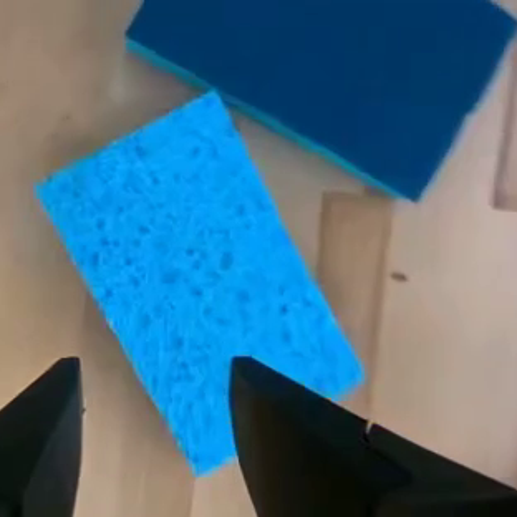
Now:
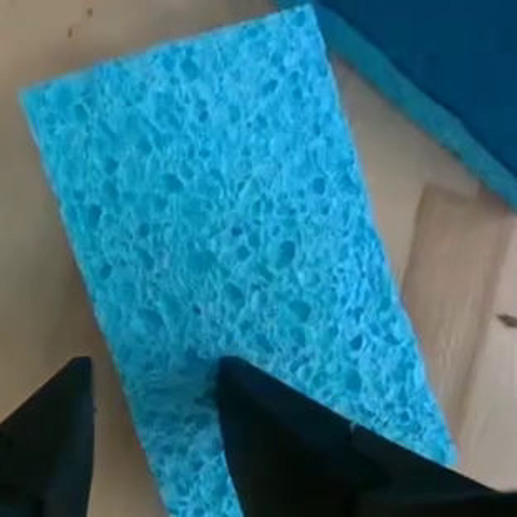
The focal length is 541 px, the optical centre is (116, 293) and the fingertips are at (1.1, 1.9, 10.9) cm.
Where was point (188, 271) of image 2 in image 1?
[162, 283]
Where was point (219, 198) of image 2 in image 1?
[175, 232]
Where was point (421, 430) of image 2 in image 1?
[337, 359]
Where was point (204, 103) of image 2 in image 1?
[154, 172]
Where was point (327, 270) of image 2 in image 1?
[257, 266]
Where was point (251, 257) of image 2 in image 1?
[203, 267]
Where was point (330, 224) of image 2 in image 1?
[254, 235]
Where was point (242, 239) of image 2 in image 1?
[195, 256]
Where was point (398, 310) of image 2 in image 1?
[310, 284]
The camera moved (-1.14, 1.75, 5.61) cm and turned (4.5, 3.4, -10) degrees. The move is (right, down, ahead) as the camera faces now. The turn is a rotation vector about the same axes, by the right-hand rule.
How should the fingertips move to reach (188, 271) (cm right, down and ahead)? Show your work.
In image 1: (162, 283)
Lens distortion: small
With the camera's turn undone = (162, 283) rotated by (-4.5, -3.4, 10) degrees = (127, 331)
Parallax in x = 127 - 188 = -61 px
Pixels from centre = 127 - 116 = 11 px
Depth = (focal length * move right - pixels from centre * move ahead) / parallax = (541 * (-1.14) - 11 * 5.61) / (-61) = (-616.74 - 61.71) / (-61) = -678.45 / (-61) = 11.1 cm
Right of the camera = (x - centre x) * depth / focal length = (188 - 116) * 11.1 / 541 = 1.5 cm
Down from the camera = (y - centre y) * depth / focal length = (271 - 293) * 11.1 / 541 = -0.5 cm
Offset = (right, down, depth) - fingertips = (1.5, -0.5, 11.1) - (1.1, 1.9, 10.9) = (0.4, -2.4, 0.2) cm
Between the fingers? no
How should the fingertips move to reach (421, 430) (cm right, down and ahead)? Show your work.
In image 1: (337, 359)
Lens distortion: small
With the camera's turn undone = (337, 359) rotated by (-4.5, -3.4, 10) degrees = (285, 435)
Parallax in x = 285 - 421 = -136 px
Pixels from centre = 285 - 116 = 169 px
Depth = (focal length * move right - pixels from centre * move ahead) / parallax = (541 * (-1.14) - 169 * 5.61) / (-136) = (-616.74 - 948.09) / (-136) = -1564.83 / (-136) = 11.5 cm
Right of the camera = (x - centre x) * depth / focal length = (421 - 116) * 11.5 / 541 = 6.5 cm
Down from the camera = (y - centre y) * depth / focal length = (430 - 293) * 11.5 / 541 = 2.9 cm
Offset = (right, down, depth) - fingertips = (6.5, 2.9, 11.5) - (1.1, 1.9, 10.9) = (5.4, 1.0, 0.6) cm
Between the fingers? no
